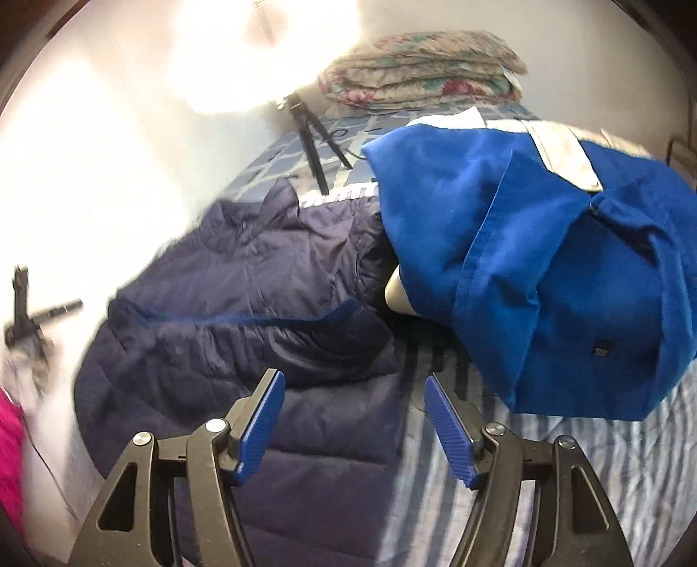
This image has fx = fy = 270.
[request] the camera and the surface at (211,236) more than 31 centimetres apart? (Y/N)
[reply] Y.
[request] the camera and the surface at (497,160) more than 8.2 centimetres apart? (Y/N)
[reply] Y.
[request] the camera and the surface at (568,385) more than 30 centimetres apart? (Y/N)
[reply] N.
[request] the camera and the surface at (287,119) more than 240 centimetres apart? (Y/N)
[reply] N.
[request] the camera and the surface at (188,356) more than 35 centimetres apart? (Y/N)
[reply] N.
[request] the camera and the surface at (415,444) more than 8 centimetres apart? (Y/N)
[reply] Y.
